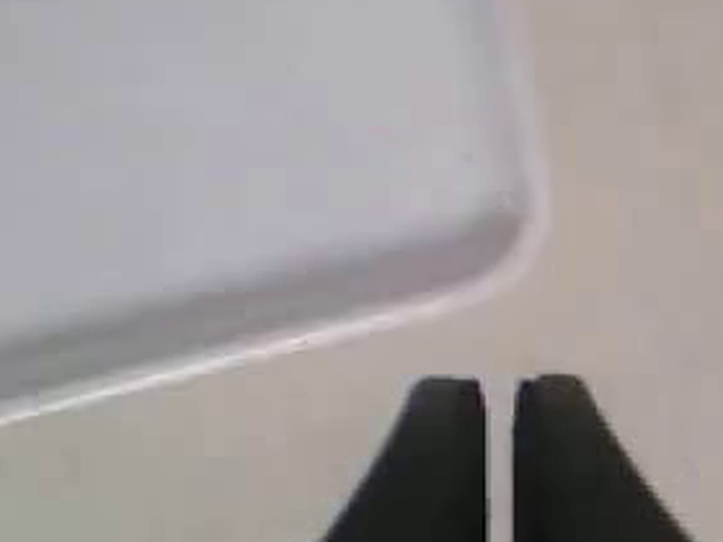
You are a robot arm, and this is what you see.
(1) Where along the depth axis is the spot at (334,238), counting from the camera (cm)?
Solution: approx. 36.2 cm
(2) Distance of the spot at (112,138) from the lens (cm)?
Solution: approx. 35.1 cm
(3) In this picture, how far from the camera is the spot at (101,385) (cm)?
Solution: approx. 35.3 cm
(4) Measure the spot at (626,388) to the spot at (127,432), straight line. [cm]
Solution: approx. 14.2 cm
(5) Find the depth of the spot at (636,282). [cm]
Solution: approx. 37.6 cm
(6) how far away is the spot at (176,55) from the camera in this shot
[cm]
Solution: approx. 35.1 cm
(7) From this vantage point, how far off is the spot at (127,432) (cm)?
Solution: approx. 36.1 cm
